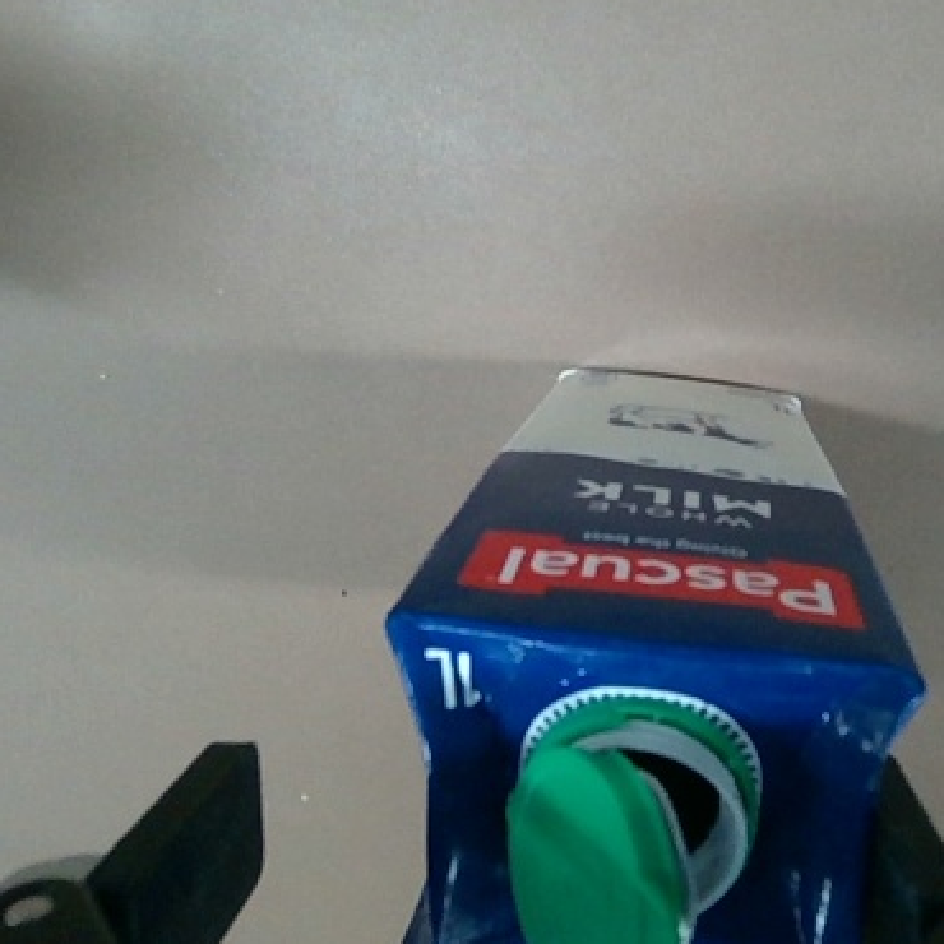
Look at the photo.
Q: Give the distance from the end effector fingertips to the milk @ x=646, y=575. A rough figure will do. Use a full sentence.
A: The distance separating the milk @ x=646, y=575 from the fingertips is 5 cm.
